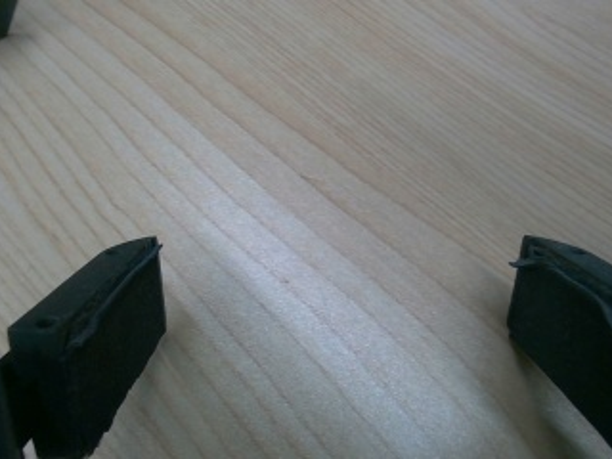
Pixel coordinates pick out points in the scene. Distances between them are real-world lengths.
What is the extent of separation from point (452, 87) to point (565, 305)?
0.092 metres

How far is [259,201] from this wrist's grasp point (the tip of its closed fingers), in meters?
0.027

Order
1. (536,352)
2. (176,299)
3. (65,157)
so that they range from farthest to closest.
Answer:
(65,157) → (176,299) → (536,352)

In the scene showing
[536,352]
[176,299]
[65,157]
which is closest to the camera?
[536,352]

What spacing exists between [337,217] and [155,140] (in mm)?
65

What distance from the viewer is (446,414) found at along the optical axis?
0.091 meters

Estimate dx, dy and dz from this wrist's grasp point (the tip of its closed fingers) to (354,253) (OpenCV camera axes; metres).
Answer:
(0.006, 0.000, -0.001)

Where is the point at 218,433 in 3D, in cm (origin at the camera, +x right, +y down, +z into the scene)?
(-1.9, 4.5, 9.1)

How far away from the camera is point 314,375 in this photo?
96mm

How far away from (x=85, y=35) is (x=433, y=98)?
0.443 feet

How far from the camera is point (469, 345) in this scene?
9.8 cm

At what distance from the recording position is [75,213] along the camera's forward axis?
4.78 inches

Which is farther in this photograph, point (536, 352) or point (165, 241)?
point (165, 241)

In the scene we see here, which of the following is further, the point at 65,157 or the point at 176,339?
the point at 65,157

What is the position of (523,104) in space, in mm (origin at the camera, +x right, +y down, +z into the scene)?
(70, -40, 134)

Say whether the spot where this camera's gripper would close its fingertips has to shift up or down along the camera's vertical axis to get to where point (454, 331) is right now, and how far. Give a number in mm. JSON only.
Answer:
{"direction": "down", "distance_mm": 18}

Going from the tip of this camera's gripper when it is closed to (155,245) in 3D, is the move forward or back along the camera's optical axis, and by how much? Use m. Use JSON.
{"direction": "back", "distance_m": 0.028}

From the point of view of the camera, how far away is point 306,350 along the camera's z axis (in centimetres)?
9.9

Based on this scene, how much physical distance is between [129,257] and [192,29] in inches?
4.62

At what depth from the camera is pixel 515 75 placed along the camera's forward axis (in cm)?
14.1

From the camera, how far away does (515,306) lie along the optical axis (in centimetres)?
9.0

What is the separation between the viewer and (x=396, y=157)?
126 millimetres

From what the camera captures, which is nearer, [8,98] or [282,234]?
[282,234]

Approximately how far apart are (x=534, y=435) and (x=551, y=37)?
0.134 m

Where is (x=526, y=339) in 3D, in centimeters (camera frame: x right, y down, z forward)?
(4.8, 2.4, 9.0)

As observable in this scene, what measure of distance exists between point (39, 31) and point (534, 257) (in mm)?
193

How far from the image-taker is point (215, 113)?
138mm
